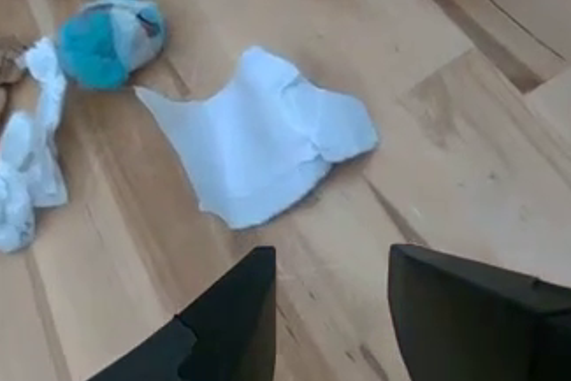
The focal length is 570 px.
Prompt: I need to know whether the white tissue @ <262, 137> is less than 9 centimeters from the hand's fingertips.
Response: no

